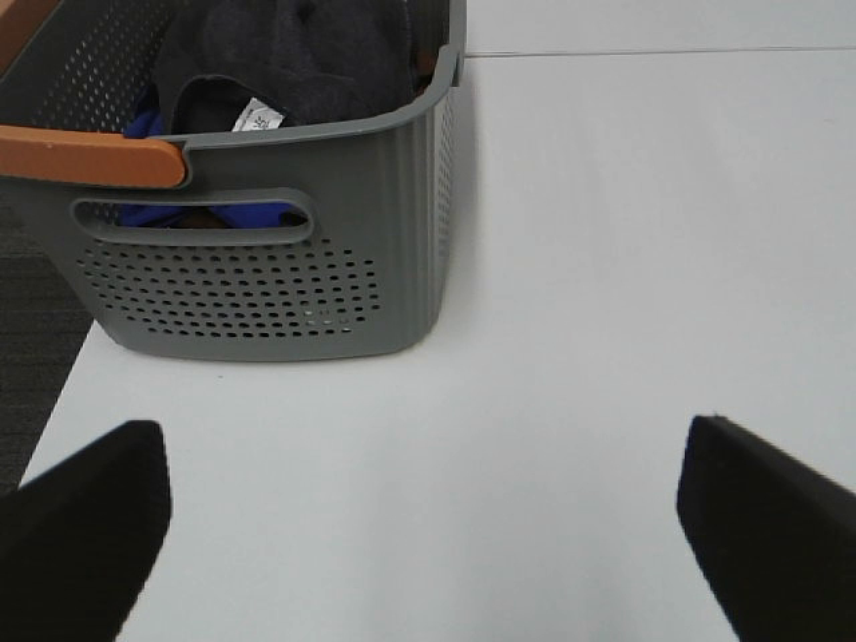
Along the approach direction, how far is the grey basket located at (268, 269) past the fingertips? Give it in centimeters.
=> Approx. 24.5 cm.
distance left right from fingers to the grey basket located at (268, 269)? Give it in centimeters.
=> 8.3 cm to the left.
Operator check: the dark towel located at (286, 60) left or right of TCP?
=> Left.
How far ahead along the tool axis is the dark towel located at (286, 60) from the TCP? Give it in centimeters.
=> Approx. 43.4 cm.
